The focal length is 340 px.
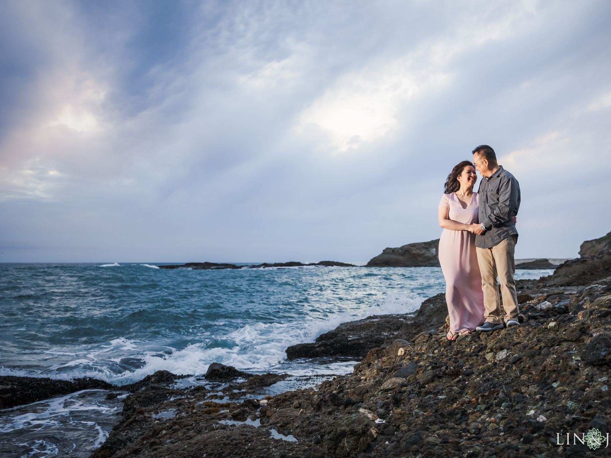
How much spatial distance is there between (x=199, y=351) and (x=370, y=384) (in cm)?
650

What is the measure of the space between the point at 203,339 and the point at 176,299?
25.9 feet

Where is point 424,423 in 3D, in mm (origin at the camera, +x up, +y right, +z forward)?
(-1613, 988, 2749)

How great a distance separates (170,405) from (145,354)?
4.41 m

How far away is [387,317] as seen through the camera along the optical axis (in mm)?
11762

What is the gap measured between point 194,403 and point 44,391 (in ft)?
10.5

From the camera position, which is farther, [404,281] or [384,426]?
[404,281]

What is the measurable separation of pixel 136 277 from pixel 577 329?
31.8m

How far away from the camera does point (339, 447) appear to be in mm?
2727

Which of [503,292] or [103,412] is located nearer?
[503,292]

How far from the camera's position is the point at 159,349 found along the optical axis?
945cm

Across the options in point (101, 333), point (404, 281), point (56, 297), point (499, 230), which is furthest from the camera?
point (404, 281)

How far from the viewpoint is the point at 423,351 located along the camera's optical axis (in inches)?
176

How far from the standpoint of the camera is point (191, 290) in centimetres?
2139

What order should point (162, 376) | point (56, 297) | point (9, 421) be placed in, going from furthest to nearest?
point (56, 297)
point (162, 376)
point (9, 421)

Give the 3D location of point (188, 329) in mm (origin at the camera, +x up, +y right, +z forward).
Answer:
(-3518, -4059, 11873)

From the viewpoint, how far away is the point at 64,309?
14.4 m

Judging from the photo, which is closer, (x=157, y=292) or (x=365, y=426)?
(x=365, y=426)

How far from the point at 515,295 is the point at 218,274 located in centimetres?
4019

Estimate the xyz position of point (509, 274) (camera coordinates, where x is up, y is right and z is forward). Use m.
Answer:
(-0.52, 2.34, 3.77)

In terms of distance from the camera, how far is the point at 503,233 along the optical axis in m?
3.73

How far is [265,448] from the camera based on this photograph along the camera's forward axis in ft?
9.37

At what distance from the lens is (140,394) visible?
5.60 m
